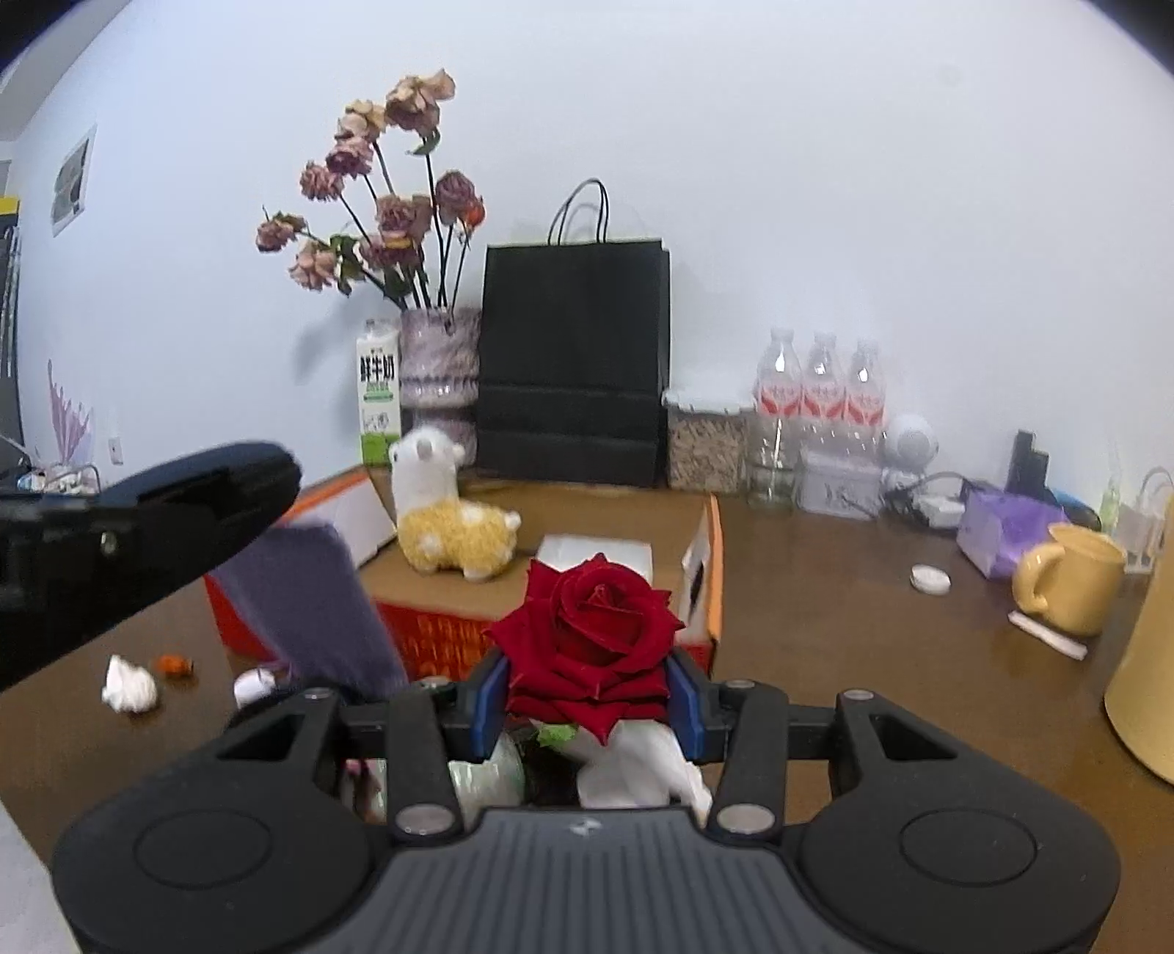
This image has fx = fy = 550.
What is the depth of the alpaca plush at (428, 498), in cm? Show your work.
Physical span ≈ 13.5 cm
Opposite edges: (390, 454), (494, 575)
Apparent span = √((494 − 390)² + (575 − 454)²) = 160 px
Depth = focal length × physical span / apparent span = 550 × 13.5 / 160 = 46.4 cm
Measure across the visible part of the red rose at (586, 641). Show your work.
Physical span ≈ 4.4 cm
Opposite edges: (559, 723), (613, 563)
Apparent span = √((613 − 559)² + (723 − 563)²) = 169 px
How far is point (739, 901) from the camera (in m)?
0.042
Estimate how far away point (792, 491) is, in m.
0.653
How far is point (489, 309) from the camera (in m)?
0.703
